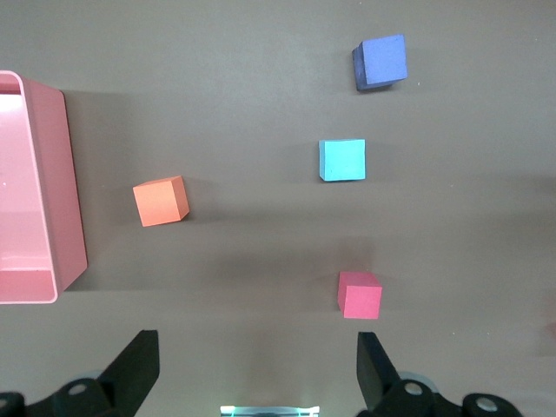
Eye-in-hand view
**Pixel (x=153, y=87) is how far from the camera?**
528 mm

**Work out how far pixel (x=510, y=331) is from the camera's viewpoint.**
644 mm

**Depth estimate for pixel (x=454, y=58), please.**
526 mm

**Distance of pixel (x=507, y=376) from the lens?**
668 mm

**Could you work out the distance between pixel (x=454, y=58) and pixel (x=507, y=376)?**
616 mm

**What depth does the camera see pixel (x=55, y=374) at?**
646 mm

